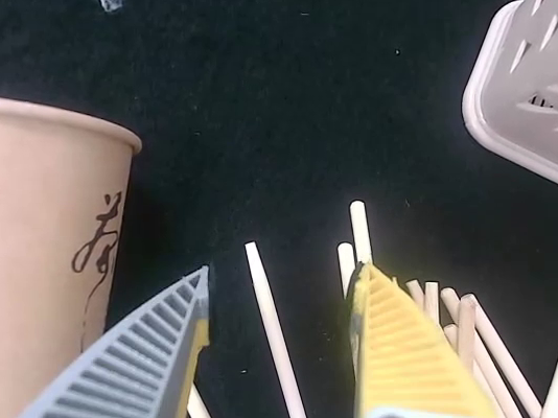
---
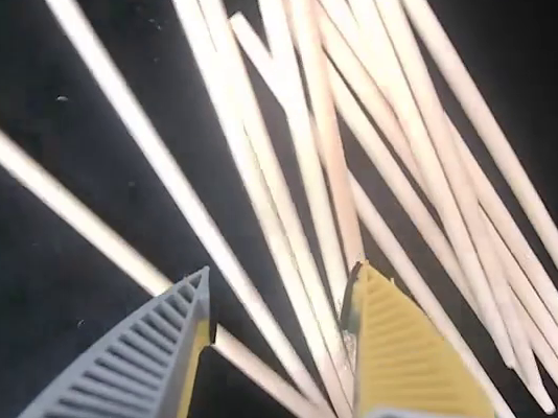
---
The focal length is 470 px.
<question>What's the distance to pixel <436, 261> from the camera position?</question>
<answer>about 164 mm</answer>
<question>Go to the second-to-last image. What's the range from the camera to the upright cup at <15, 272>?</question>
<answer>about 117 mm</answer>
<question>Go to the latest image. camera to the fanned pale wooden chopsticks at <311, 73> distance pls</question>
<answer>about 139 mm</answer>
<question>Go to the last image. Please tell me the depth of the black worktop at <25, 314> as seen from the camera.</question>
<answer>about 156 mm</answer>
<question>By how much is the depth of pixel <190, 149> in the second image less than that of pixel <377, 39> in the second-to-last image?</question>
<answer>63 mm</answer>
